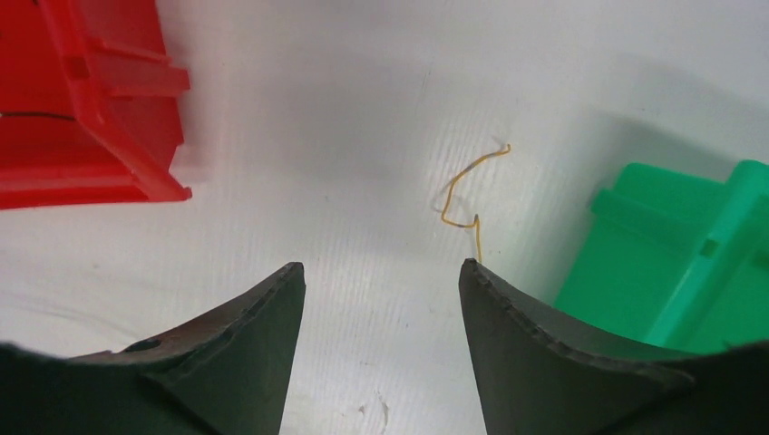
Which way should I jog the tool to line it up with the R-hand red bin near 92,83, left or right?

left

Along the approach vector, what's the offset from the TCP to the R-hand red bin near 92,83? [centimeters]

roughly 3.3 cm

In order to align with the green plastic bin near 666,285, should the arm translate left or right?

right

How far from the camera would you say the green plastic bin near 666,285 is? [centimeters]

roughly 16.6 cm

